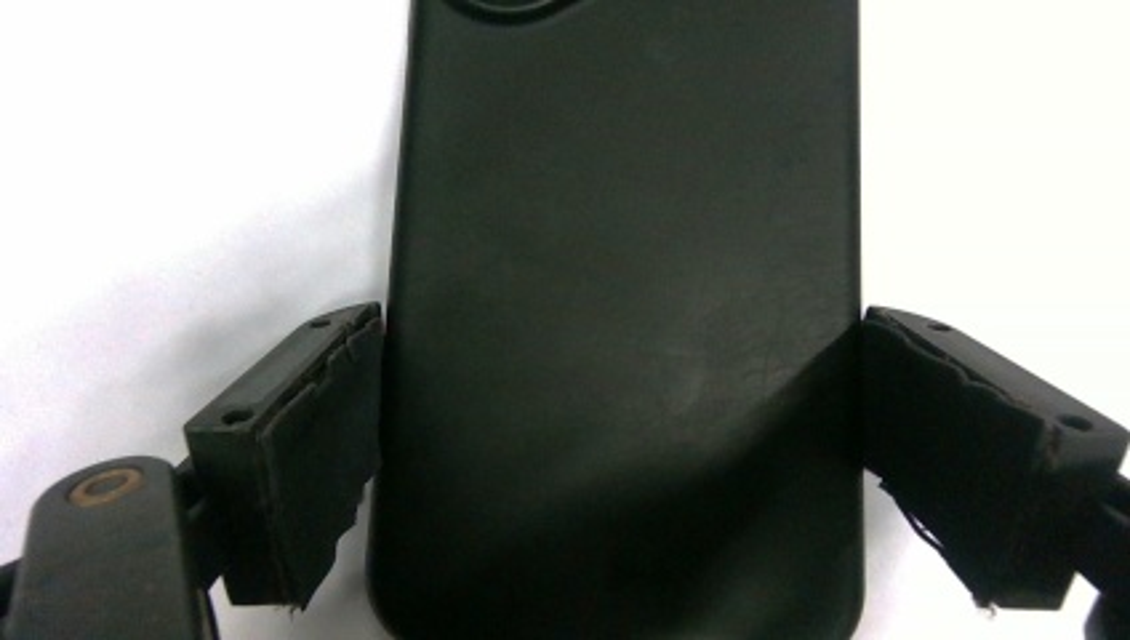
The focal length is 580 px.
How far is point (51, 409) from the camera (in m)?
0.115
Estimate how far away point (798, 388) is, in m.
0.089
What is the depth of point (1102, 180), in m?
0.121
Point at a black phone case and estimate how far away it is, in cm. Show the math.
Pixel: (616, 494)
Opposite edges: (390, 320), (856, 320)
Size in the image = 856 - 390 = 466 px
Real size ~ 7.4 cm
Distance = focal length * real size / size in the image = 580 * 7.4 / 466 = 9.2 cm
